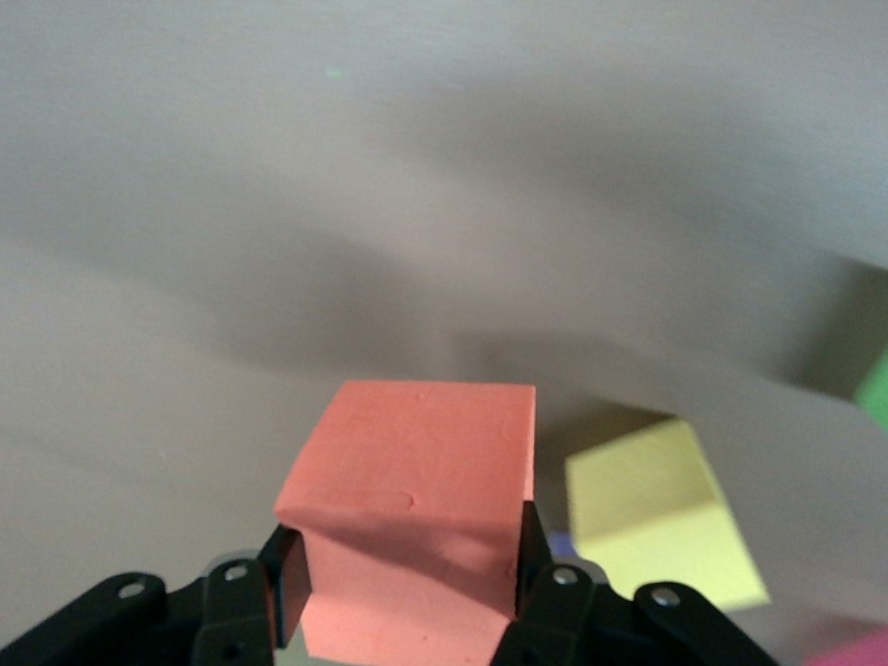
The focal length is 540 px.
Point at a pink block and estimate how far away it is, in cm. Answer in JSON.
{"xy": [408, 484], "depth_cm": 13.3}
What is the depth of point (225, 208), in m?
0.241
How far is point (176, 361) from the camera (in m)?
0.283
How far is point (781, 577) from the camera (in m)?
0.304
